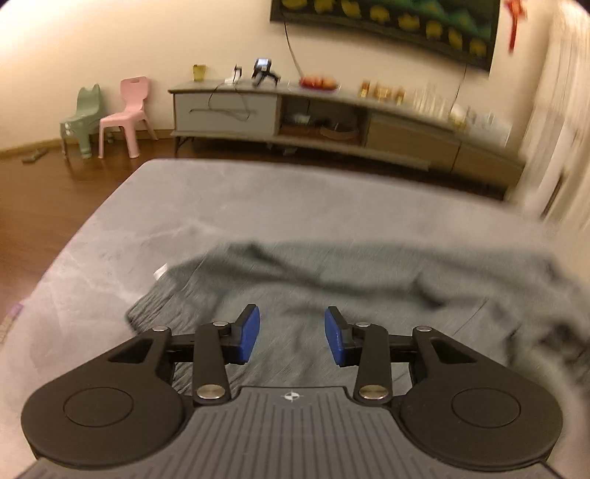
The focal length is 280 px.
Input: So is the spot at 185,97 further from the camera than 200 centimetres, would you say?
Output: no
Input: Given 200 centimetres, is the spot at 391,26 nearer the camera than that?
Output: yes
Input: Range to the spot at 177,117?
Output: The estimated depth of the spot at 177,117 from the camera is 138 centimetres.
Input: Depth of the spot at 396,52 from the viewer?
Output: In this image, the depth of the spot at 396,52 is roughly 132 centimetres.
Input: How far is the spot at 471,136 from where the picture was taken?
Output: Relative to the camera, the spot at 471,136 sits at a depth of 138 centimetres.
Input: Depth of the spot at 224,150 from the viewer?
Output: The distance from the camera to the spot at 224,150 comes out to 162 centimetres.
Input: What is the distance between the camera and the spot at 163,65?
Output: Along the camera's viewing axis, the spot at 163,65 is 144 centimetres out.
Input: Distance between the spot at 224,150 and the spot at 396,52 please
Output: distance from the spot at 224,150 to the spot at 396,52 is roughly 127 centimetres
